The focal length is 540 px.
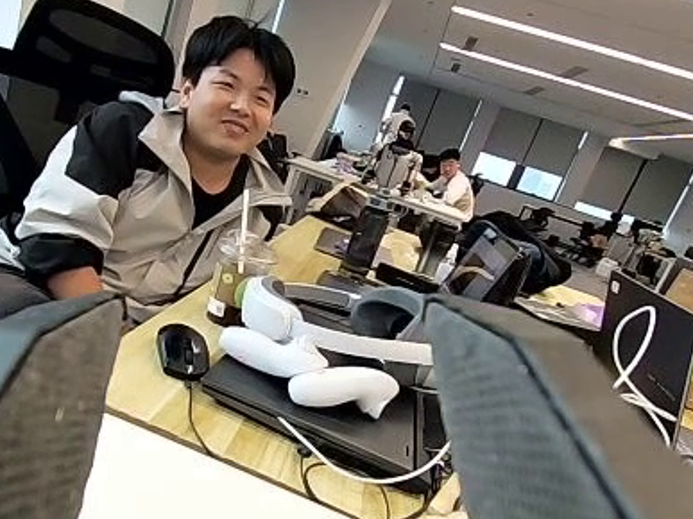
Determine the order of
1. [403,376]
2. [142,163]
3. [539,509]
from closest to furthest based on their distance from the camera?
[539,509] → [403,376] → [142,163]

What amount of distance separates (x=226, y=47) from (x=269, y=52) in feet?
0.247

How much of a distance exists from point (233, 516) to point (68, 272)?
0.598 meters

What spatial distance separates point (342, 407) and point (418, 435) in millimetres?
97

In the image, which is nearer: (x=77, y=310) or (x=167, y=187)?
(x=77, y=310)

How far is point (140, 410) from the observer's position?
55.2 cm

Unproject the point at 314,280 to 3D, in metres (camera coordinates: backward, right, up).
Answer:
(-1.293, -0.079, -0.048)

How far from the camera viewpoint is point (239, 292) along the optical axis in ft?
2.668

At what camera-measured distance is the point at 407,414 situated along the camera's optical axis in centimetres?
70.5

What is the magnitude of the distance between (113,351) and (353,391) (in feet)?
1.834

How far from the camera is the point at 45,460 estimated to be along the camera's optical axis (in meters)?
0.064

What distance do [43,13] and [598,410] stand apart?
4.111 ft

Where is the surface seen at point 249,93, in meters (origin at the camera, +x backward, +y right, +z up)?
(-0.966, -0.173, 0.293)

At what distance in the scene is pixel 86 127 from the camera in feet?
3.094

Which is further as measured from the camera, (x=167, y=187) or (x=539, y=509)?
(x=167, y=187)

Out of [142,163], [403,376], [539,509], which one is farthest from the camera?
[142,163]

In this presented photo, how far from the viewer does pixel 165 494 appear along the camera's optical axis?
1.448ft

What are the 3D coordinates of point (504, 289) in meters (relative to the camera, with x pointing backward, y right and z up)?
(-1.177, 0.323, -0.063)

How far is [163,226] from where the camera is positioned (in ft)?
3.168

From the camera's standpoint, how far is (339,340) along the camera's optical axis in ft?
2.248

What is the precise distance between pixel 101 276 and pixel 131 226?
4.14 inches

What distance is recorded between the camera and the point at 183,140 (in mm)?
992
